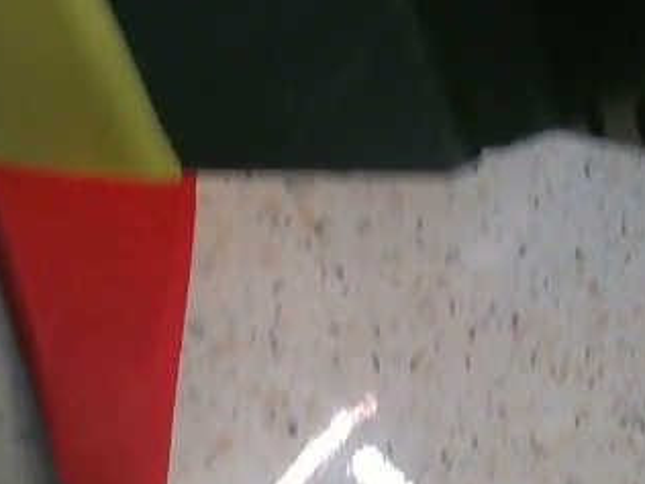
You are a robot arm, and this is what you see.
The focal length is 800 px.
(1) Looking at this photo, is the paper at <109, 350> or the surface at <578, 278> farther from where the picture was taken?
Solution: The surface at <578, 278> lies farther out.
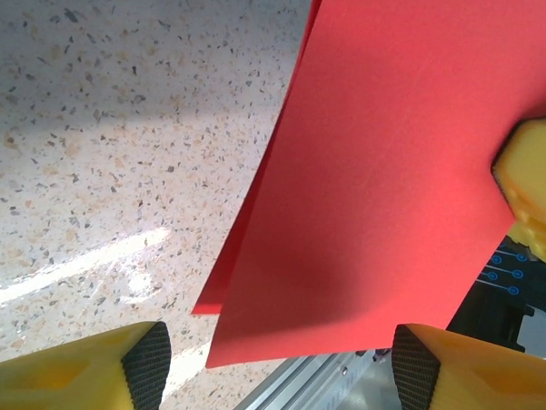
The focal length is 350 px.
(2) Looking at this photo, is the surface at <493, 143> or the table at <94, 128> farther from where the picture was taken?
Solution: The table at <94, 128> lies farther out.
